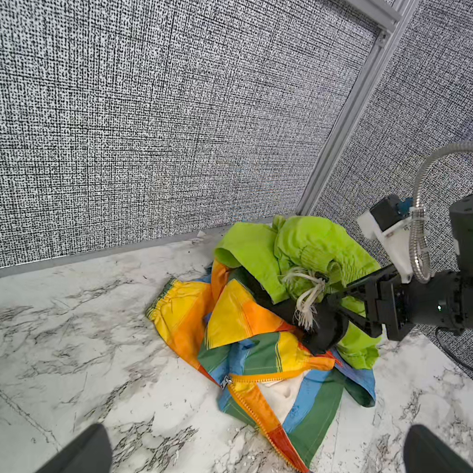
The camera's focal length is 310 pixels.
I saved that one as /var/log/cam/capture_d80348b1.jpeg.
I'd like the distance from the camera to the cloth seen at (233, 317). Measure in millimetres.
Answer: 435
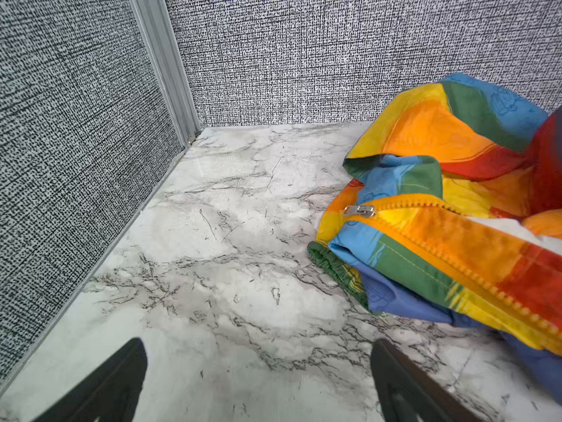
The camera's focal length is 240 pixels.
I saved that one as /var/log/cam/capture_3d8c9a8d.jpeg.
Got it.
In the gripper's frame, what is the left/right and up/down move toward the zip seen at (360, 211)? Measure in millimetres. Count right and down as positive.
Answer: [87, -5]
